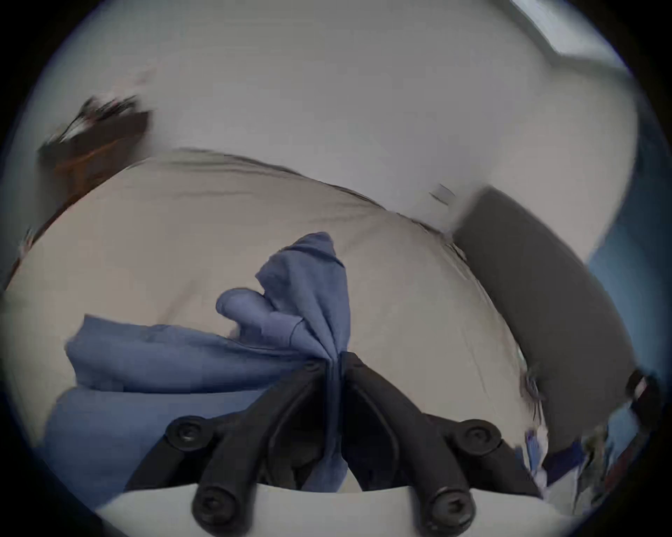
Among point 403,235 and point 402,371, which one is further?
point 403,235

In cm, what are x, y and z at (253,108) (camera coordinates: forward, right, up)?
(74.5, -42.5, 82.6)

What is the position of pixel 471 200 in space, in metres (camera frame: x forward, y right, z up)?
(1.107, 0.928, 0.470)

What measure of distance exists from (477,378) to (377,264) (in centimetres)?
46.9

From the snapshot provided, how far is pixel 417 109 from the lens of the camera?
763 millimetres

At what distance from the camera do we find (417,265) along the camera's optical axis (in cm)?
74.1

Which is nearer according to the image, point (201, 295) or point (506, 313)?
point (201, 295)

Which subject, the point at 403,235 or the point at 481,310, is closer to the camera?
the point at 481,310

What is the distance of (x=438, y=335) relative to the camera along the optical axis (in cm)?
48.8

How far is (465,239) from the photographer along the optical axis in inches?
44.91

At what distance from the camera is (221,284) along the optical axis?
1.181 feet

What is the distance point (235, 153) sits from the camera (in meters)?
0.90

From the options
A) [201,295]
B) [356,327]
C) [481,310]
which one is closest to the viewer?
[201,295]

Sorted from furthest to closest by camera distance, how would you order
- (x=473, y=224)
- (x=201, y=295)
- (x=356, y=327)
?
(x=473, y=224), (x=356, y=327), (x=201, y=295)

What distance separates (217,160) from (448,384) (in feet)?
4.26

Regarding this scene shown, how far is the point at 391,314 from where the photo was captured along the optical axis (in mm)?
482

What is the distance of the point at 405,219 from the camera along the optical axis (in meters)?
1.13

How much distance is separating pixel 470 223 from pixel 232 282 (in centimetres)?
138.1

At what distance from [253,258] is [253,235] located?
0.09m

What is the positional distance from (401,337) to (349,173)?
2.988 ft

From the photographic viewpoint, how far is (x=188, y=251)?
379mm

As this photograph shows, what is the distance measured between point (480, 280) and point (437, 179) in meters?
0.65

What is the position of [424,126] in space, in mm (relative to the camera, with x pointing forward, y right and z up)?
(820, 472, 769)
